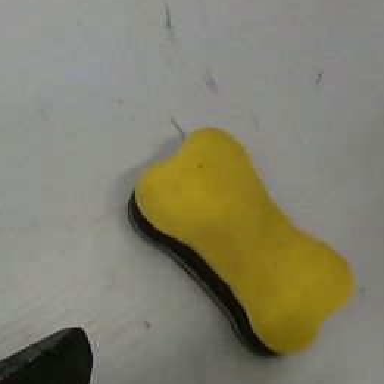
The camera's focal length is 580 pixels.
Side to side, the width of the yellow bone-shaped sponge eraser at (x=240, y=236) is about 35 mm.
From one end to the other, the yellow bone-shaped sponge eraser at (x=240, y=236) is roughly 70 mm.
